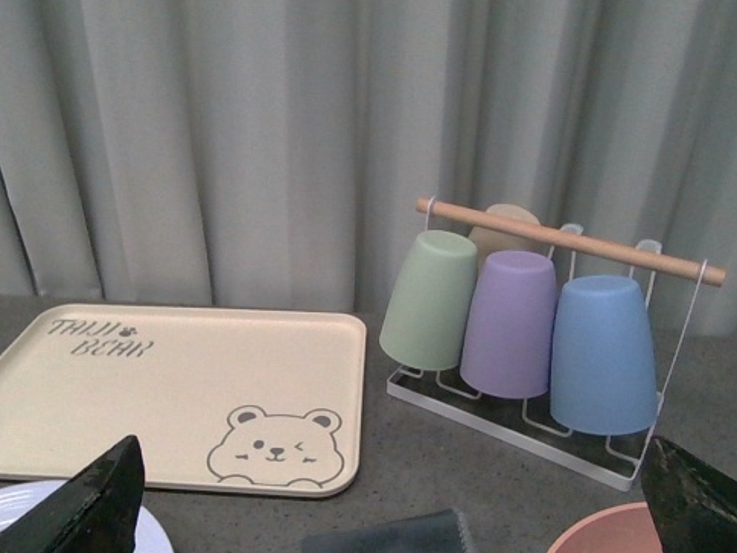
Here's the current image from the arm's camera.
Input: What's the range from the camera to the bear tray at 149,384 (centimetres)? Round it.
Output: 60 centimetres
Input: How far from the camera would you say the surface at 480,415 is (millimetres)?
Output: 555 millimetres
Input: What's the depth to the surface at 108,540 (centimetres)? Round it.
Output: 8 centimetres
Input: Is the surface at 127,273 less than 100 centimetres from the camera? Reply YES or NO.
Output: YES
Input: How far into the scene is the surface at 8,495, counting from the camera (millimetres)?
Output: 418 millimetres
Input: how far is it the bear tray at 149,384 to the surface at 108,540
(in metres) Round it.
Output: 0.55 metres
